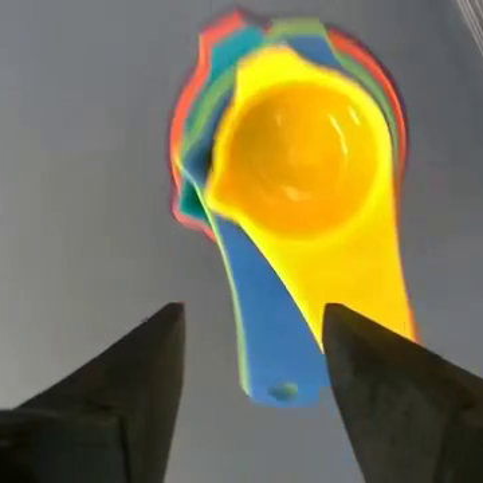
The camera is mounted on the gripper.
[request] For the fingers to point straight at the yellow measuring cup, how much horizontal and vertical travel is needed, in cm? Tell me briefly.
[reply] Roughly 1.6 cm right and 2.7 cm up.
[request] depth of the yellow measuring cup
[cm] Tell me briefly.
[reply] Close to 13.5 cm.
